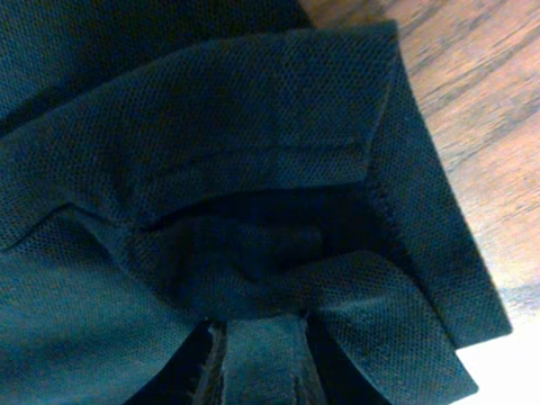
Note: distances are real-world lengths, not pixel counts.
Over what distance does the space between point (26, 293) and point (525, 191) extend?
13.3 cm

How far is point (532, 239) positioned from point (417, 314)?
0.118ft

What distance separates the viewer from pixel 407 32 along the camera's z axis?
0.252 feet

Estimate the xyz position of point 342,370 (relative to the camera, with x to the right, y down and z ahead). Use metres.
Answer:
(0.012, 0.029, 0.063)

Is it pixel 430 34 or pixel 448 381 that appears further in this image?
pixel 448 381

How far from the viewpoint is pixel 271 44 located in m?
0.075

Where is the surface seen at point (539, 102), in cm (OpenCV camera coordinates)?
(6.1, -2.2, 8.3)

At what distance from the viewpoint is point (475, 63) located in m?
0.079

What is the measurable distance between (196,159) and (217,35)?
0.027 m

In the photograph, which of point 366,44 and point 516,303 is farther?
point 516,303

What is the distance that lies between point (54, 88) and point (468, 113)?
0.311 ft

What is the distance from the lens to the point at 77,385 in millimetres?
111

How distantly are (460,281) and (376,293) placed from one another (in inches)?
0.97

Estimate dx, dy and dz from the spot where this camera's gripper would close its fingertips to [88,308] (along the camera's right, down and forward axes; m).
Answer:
(-0.048, -0.005, 0.005)

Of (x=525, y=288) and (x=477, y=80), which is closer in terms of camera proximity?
(x=477, y=80)

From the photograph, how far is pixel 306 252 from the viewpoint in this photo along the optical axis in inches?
3.72

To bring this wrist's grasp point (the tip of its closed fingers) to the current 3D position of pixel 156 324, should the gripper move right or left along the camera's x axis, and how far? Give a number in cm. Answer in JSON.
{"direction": "left", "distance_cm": 2.9}

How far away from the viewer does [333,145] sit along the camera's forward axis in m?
0.082

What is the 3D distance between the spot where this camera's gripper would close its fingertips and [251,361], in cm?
1.6

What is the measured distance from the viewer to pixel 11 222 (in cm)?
8.8

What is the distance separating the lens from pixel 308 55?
0.075m

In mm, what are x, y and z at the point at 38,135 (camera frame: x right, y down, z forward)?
(-53, -15, 82)

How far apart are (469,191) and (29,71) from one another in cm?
10.7

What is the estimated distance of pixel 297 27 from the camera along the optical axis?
0.077 meters

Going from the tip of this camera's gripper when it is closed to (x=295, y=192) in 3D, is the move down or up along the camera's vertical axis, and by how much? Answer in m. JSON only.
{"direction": "up", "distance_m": 0.037}
